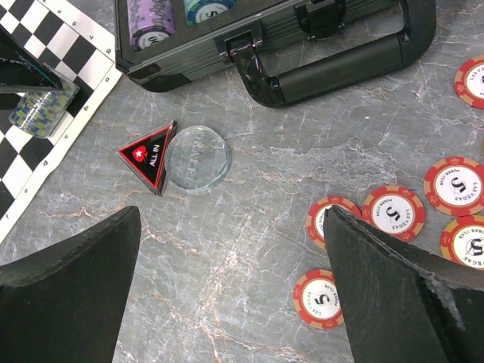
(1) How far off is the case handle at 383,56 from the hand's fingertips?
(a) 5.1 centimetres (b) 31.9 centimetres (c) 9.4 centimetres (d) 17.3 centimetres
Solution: (d) 17.3 centimetres
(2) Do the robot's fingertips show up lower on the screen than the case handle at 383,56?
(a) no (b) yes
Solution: (b) yes
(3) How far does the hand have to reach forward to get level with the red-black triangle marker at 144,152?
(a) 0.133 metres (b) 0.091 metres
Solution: (a) 0.133 metres
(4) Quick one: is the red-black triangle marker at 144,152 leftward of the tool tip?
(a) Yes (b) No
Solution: (a) Yes
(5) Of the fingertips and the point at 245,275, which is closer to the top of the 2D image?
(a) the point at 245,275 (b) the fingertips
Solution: (b) the fingertips
